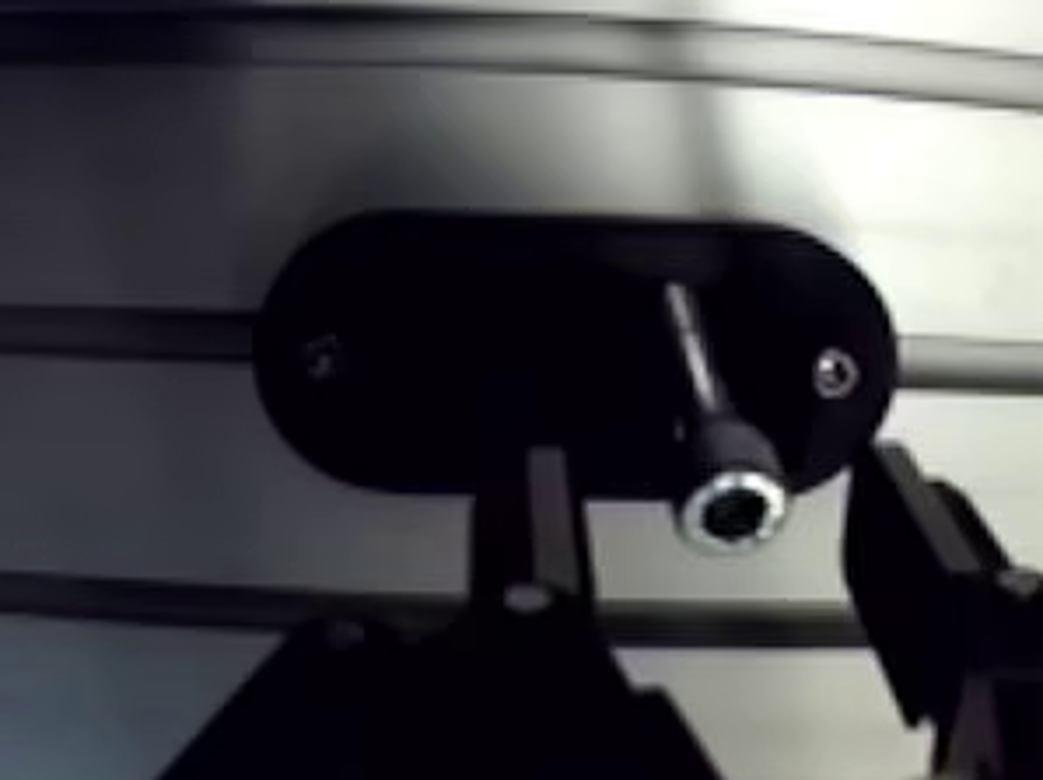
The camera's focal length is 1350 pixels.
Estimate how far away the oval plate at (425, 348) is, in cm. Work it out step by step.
Physical span ≈ 10.3 cm
Edge pixels: (256, 348), (893, 365)
Span in the image = √((893 - 256)² + (365 - 348)²) = 637 px
Depth = focal length · physical span / span in the image = 1350 · 10.3 / 637 = 21.8 cm
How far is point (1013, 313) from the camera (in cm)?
22.1
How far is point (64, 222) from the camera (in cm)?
21.6
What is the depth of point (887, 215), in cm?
21.6
